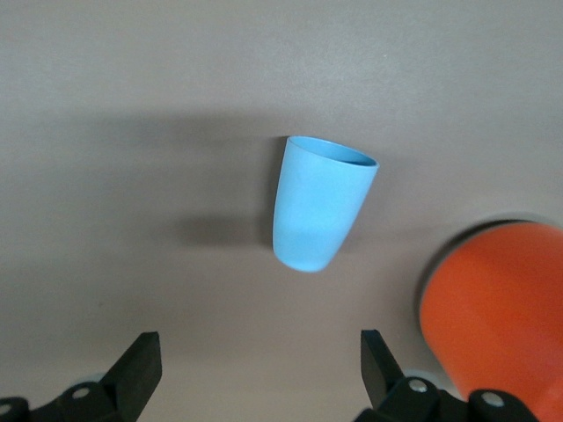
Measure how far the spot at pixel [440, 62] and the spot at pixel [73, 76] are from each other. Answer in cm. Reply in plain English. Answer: Just about 31.9 cm.
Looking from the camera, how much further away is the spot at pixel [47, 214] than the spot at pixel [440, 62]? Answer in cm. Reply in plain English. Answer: I'd say 4.4 cm.
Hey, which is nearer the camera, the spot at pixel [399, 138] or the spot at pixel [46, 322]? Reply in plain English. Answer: The spot at pixel [399, 138] is in front.
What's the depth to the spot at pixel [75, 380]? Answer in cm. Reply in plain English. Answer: It's 40.0 cm away.
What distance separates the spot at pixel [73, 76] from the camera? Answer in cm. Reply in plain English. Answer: 29.5 cm, roughly.
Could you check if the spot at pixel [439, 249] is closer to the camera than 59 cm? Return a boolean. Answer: true
